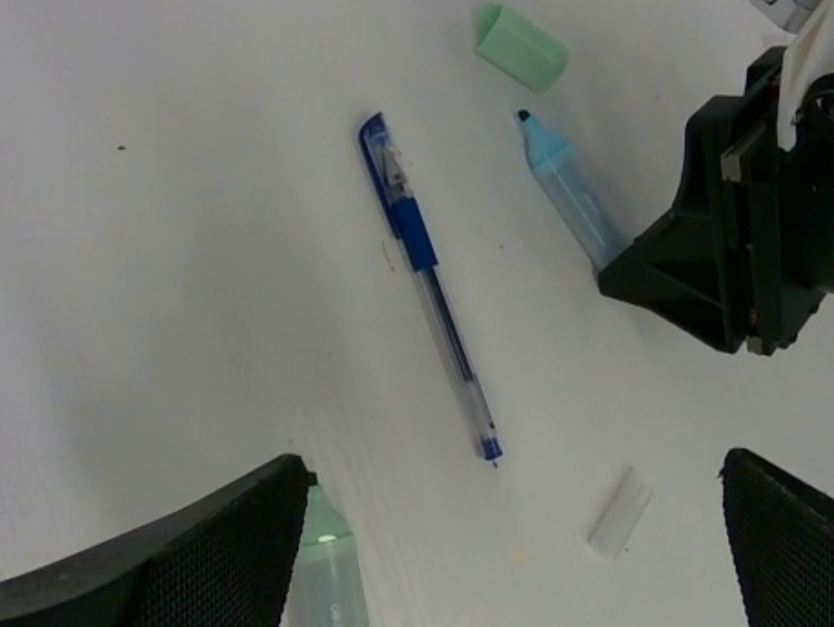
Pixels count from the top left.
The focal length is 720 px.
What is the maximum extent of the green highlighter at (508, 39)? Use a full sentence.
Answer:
The true length of the green highlighter at (508, 39), not its pixel size, is 4 cm.
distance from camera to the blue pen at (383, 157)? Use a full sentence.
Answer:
The blue pen at (383, 157) lies at roughly 29 cm from the camera.
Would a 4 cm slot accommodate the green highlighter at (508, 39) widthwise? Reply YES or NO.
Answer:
YES
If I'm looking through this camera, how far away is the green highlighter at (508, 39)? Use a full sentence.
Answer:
Relative to the camera, the green highlighter at (508, 39) sits at a depth of 32 cm.
